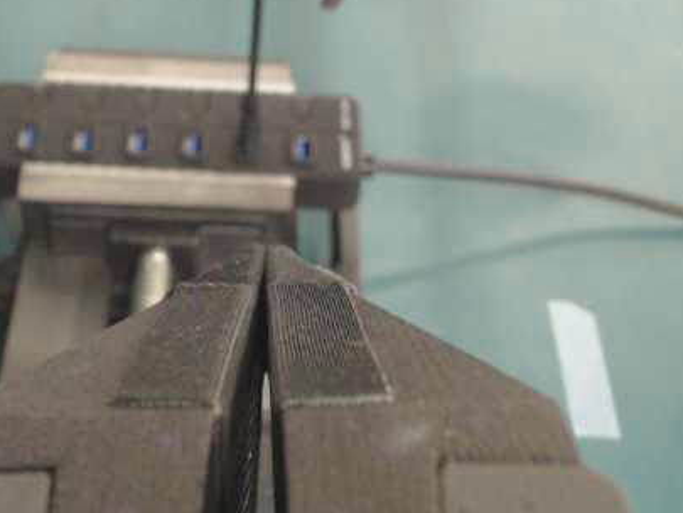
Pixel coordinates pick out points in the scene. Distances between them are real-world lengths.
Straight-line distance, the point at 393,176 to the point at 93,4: 18 centimeters.
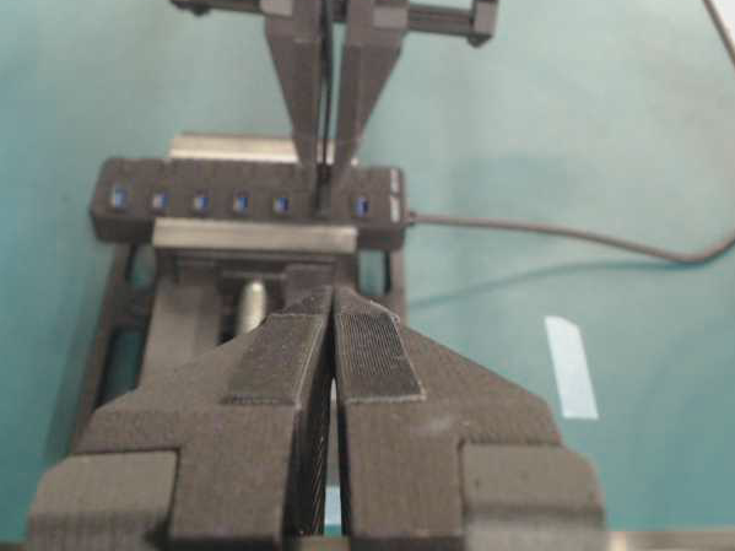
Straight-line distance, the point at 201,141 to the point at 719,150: 34 centimeters.
